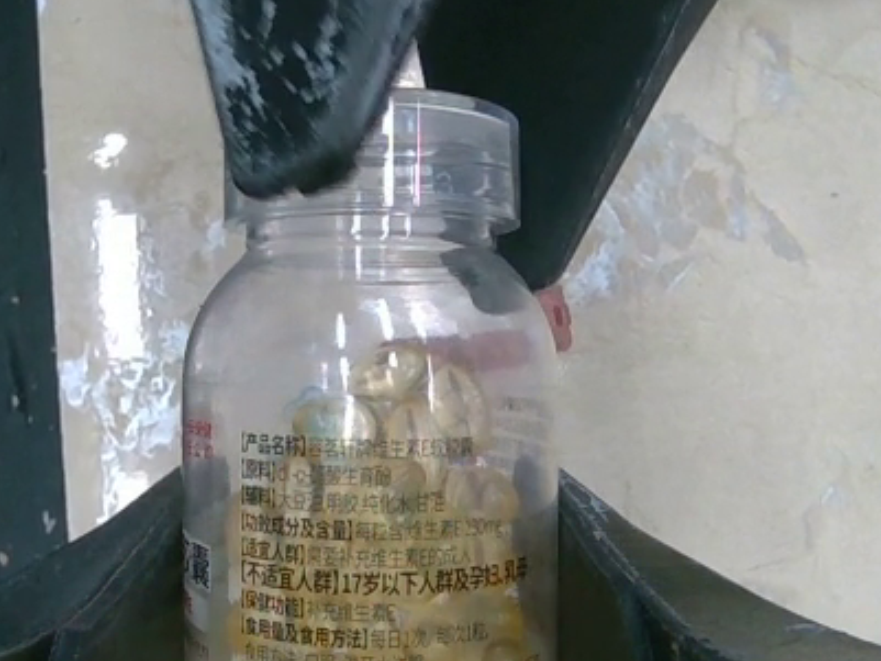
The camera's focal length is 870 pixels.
the pill bottle distance from fingertips (inches): 2.1
